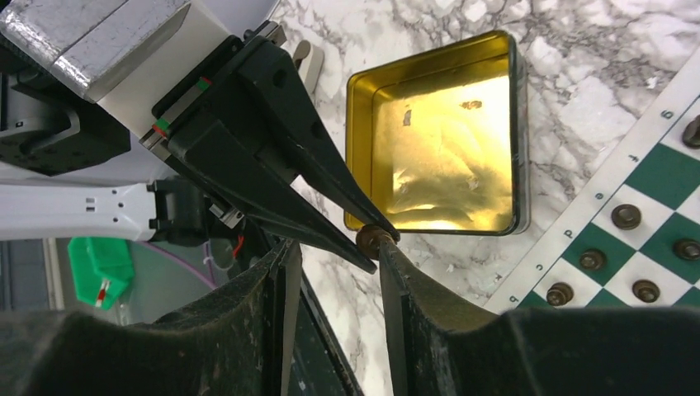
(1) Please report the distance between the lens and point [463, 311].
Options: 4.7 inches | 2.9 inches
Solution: 2.9 inches
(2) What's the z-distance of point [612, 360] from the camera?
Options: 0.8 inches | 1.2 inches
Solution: 1.2 inches
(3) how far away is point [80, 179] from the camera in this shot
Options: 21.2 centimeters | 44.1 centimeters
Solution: 44.1 centimeters
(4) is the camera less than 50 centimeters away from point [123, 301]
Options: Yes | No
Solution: No
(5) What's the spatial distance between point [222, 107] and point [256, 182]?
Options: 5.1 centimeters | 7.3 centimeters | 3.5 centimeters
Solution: 3.5 centimeters
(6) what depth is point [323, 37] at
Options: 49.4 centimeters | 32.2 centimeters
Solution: 49.4 centimeters
